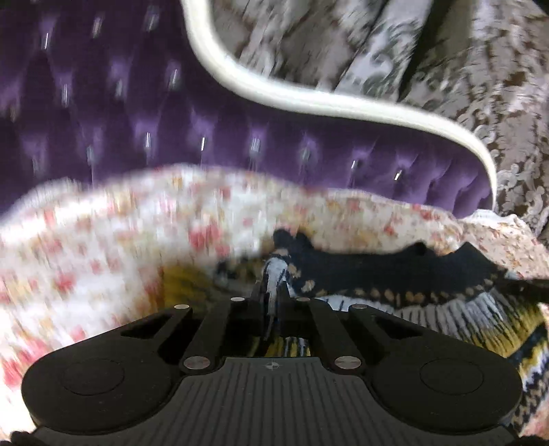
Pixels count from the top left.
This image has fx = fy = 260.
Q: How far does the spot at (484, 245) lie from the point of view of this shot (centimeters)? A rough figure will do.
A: Depth: 38 centimeters.
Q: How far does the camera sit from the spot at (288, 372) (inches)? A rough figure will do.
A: Approximately 2 inches.
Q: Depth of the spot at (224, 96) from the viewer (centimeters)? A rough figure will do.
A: Its depth is about 39 centimeters.
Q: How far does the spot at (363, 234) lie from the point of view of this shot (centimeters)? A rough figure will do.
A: It's roughly 32 centimeters from the lens.
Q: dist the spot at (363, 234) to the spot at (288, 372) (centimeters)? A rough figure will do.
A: About 29 centimeters.
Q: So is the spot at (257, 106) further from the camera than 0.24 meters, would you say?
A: yes
